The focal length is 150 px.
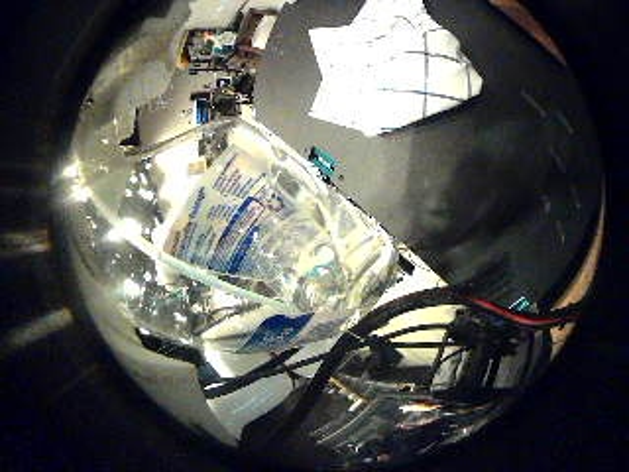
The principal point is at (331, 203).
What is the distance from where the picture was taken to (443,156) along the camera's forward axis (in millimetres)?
181

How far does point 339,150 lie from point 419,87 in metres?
0.197

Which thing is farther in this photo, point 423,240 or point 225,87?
point 225,87

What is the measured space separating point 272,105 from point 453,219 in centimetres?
61.5

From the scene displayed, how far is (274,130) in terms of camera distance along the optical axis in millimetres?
471

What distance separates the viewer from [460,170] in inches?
6.59

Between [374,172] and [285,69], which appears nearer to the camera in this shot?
[374,172]

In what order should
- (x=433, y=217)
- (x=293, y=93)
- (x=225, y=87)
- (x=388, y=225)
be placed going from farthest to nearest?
(x=225, y=87) > (x=293, y=93) > (x=388, y=225) > (x=433, y=217)

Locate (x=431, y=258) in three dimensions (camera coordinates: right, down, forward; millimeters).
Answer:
(169, 102, 220)

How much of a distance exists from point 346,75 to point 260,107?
485 mm

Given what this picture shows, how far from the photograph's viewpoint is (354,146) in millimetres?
278

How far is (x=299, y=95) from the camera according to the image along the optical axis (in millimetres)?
346

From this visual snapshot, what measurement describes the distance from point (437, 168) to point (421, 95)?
106mm

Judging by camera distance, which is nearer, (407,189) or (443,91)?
(443,91)

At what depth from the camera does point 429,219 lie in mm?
214

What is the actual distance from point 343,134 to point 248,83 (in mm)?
3146

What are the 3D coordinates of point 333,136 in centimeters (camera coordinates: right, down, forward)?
(-0.5, -13.9, 30.7)

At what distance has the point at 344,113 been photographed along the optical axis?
23.9 centimetres

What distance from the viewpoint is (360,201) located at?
29.9 centimetres

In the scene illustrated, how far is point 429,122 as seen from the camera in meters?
0.181

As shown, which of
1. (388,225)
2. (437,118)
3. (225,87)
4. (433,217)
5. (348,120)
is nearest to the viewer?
(437,118)

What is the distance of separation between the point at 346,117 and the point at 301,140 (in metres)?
0.181

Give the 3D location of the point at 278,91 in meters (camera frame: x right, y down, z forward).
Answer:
(-0.195, -0.372, 0.411)
